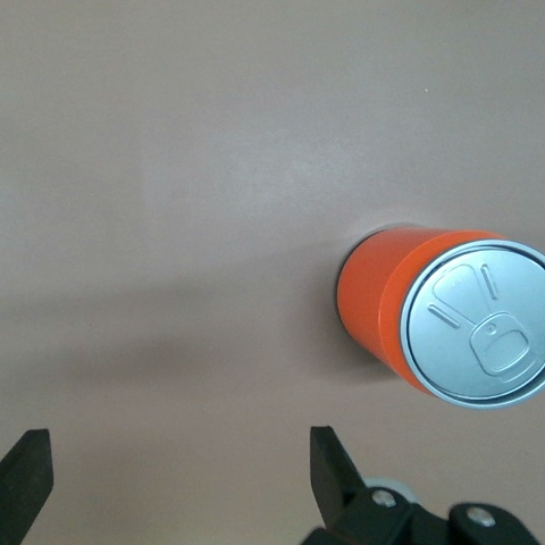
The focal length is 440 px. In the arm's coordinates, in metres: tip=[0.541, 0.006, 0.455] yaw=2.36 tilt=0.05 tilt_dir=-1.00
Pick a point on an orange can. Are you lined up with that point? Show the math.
Orange can: pixel (461, 309)
Going straight down, the gripper lands at: (216, 282)
Offset right in the picture: about 0.239 m
Offset up in the picture: about -0.005 m
Picture right, in the arm's axes = (cos(yaw), sin(yaw)) = (cos(2.36), sin(2.36)) = (-0.710, 0.704)
Picture up, in the arm's axes = (-sin(yaw), cos(yaw)) = (-0.704, -0.710)
Move = offset right * picture right + offset up * picture up = 0.239 * (-0.710, 0.704) + (-0.005) * (-0.704, -0.710) = (-0.166, 0.172) m
Goal = tip + move = (0.541, 0.006) + (-0.166, 0.172) = (0.375, 0.178) m
Distance to move = sqrt((-0.166)^2 + 0.172^2) = 0.239 m
Lined up (within 0.02 m)? 0.239 >= 0.02, so no
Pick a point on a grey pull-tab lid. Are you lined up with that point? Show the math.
Grey pull-tab lid: pixel (484, 334)
Going straight down, the gripper lands at: (216, 282)
Offset right in the picture: about 0.262 m
Offset up in the picture: about -0.030 m
Picture right, in the arm's axes = (cos(yaw), sin(yaw)) = (cos(2.36), sin(2.36)) = (-0.710, 0.704)
Picture up, in the arm's axes = (-sin(yaw), cos(yaw)) = (-0.704, -0.710)
Move = offset right * picture right + offset up * picture up = 0.262 * (-0.710, 0.704) + (-0.030) * (-0.704, -0.710) = (-0.165, 0.206) m
Goal = tip + move = (0.541, 0.006) + (-0.165, 0.206) = (0.376, 0.212) m
Distance to move = sqrt((-0.165)^2 + 0.206^2) = 0.264 m
Lined up (within 0.02 m)? 0.264 >= 0.02, so no
